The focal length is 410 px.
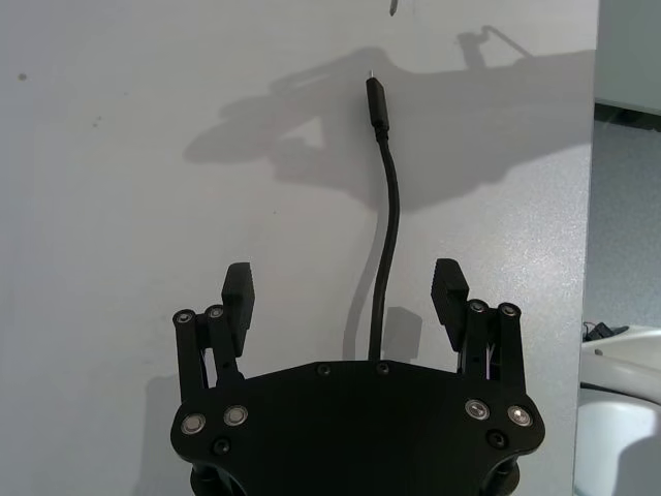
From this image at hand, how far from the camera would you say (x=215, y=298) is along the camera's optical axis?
20.1 cm

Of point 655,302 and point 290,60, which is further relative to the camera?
point 655,302

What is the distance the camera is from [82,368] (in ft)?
0.636

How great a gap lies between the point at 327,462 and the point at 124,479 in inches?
4.70

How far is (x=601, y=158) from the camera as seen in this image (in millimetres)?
992

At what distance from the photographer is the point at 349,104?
9.35 inches

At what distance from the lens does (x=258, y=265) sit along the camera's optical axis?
206 millimetres

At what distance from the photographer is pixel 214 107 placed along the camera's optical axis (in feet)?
0.793

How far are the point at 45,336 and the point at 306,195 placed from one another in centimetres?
14.9

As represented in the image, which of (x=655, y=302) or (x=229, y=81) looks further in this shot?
(x=655, y=302)

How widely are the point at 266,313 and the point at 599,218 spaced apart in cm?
99.5

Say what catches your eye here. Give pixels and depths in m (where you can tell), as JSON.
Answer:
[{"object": "plug", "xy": [379, 103], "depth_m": 0.226}, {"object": "cable", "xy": [391, 197]}]

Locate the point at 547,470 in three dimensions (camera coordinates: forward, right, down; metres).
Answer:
(0.162, 0.088, 0.089)

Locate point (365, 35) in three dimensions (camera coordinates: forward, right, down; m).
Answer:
(0.255, 0.022, -0.135)

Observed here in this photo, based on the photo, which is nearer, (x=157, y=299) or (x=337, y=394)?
(x=337, y=394)

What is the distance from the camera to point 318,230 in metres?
0.211

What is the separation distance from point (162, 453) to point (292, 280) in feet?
0.312

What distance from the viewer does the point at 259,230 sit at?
8.37 inches
